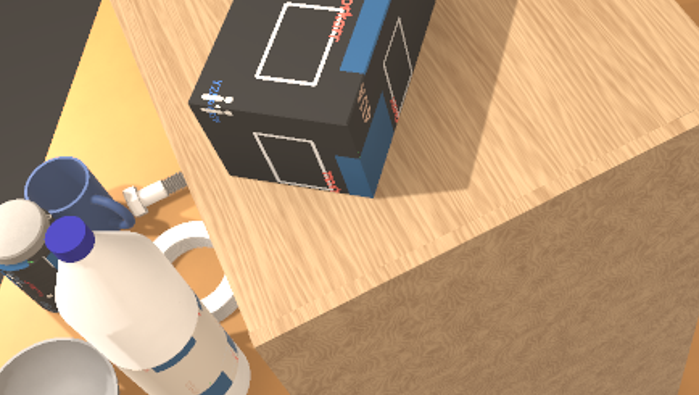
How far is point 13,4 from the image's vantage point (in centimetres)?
225.9

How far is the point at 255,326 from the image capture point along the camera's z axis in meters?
0.47

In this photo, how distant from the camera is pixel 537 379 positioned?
67.3 cm

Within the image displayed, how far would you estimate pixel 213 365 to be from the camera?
883mm

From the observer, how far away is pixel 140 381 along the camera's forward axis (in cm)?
85.6

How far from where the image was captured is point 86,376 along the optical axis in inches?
39.28

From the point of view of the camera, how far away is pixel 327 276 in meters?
0.48

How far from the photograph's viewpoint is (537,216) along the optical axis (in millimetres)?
482

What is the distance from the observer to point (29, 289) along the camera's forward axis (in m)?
1.00
